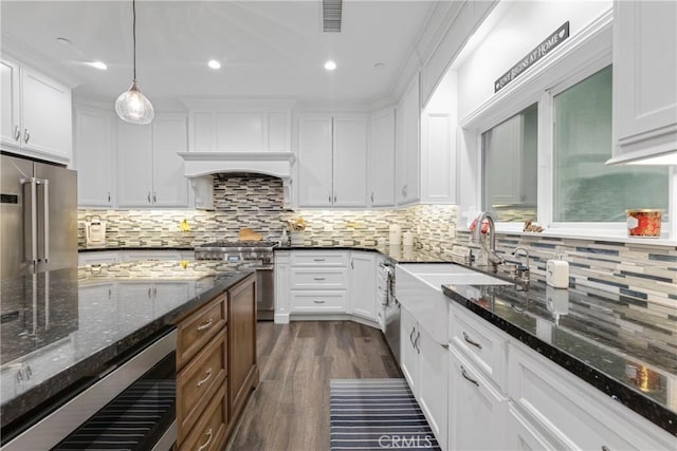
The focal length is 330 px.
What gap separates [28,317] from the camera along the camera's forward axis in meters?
0.88

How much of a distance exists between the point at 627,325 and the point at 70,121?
487 cm

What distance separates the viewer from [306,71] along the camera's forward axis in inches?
136

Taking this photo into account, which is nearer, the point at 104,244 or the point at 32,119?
the point at 32,119

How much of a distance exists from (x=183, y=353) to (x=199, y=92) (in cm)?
371

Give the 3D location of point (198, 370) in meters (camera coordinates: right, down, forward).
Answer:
(-0.57, 0.59, 1.33)

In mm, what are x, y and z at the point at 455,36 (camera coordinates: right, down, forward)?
(748, -1212, 2084)

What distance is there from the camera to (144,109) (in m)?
2.17

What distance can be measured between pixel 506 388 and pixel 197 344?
3.68ft

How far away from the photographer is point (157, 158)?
4.40 m

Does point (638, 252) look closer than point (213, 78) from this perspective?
Yes

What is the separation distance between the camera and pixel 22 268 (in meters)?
2.89

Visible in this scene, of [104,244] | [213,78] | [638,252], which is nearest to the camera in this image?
[638,252]

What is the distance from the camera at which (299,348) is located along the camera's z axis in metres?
3.19

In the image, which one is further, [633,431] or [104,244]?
[104,244]

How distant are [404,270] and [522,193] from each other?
907 mm

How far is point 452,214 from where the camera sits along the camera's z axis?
118 inches

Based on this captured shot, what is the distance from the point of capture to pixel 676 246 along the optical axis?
3.34 feet

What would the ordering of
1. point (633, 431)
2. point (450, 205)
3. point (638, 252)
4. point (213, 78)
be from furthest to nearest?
point (213, 78), point (450, 205), point (638, 252), point (633, 431)

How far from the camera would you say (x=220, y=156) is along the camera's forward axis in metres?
4.10

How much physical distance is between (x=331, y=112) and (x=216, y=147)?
1581 mm

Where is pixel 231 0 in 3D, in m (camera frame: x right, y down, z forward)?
(-0.78, -1.64, 2.37)

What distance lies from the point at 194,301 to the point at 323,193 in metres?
3.29
